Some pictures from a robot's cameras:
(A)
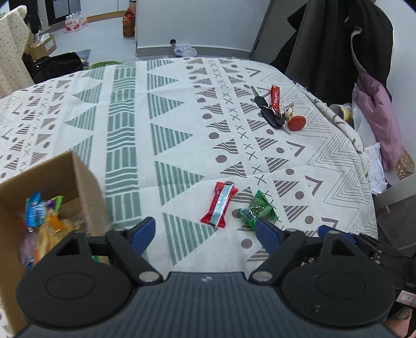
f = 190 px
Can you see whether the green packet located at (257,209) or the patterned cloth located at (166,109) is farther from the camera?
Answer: The patterned cloth is further away.
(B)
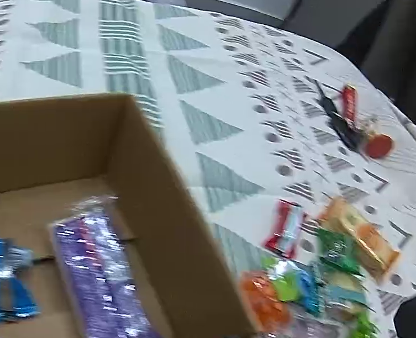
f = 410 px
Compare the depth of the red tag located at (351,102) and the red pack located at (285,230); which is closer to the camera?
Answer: It's the red pack.
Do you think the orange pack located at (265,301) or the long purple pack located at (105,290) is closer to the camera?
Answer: The long purple pack is nearer.
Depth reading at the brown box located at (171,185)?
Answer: I'd estimate 27.1cm.
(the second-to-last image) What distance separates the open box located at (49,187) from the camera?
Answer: It's roughly 18.7cm from the lens.
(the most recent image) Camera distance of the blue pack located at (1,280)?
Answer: That's 23.2cm.
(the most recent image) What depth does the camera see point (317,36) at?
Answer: Its depth is about 157.3cm.
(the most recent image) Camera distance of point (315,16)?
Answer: The depth is 158.4cm.
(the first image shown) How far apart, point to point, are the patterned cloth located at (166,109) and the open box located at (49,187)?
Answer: Roughly 25.1cm.
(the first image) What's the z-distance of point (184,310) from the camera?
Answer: I'd say 4.5cm.
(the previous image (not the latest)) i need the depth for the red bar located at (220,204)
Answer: 26.7cm or so.
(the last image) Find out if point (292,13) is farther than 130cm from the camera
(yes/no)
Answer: yes
